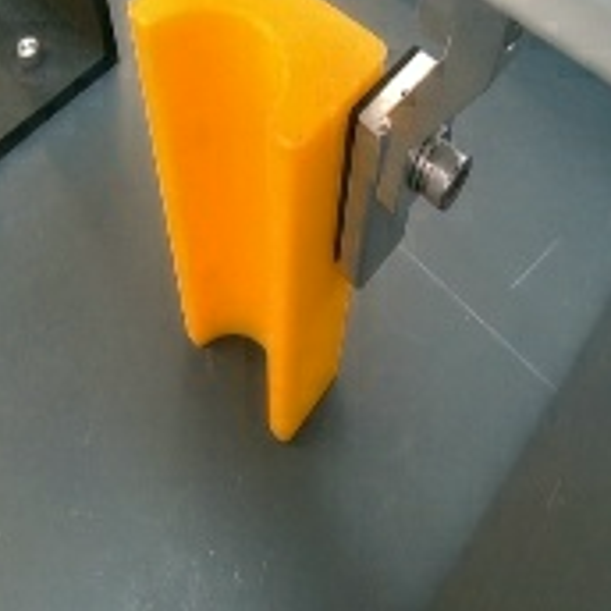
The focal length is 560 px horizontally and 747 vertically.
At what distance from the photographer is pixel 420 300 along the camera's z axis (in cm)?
20.6

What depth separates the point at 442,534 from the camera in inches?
6.77

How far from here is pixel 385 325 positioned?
20.0 cm

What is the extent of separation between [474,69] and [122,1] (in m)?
0.22

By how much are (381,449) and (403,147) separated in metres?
0.09

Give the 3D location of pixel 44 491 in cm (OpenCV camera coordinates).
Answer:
(-8.2, 4.4, 16.9)

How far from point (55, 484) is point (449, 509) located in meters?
0.12

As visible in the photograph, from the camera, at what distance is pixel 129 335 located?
0.632 feet

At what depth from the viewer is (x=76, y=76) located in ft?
0.77

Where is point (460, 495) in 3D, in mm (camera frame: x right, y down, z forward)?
(48, 44, 177)

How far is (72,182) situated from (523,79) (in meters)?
0.20

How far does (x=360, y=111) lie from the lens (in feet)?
0.36

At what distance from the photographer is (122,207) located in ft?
0.71

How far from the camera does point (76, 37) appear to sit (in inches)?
9.63

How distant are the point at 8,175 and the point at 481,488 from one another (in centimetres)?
20.0

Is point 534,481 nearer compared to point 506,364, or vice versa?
point 534,481

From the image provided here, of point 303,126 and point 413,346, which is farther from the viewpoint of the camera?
point 413,346

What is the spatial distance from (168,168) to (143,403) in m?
0.07

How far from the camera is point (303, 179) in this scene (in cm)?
11.1

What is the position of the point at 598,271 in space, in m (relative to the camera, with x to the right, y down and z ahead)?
(0.109, -0.010, 0.215)

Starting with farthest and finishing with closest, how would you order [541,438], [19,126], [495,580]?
1. [19,126]
2. [541,438]
3. [495,580]

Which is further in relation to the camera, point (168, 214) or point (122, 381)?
point (122, 381)

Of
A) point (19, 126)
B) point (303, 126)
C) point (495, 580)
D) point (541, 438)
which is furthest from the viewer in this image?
point (19, 126)
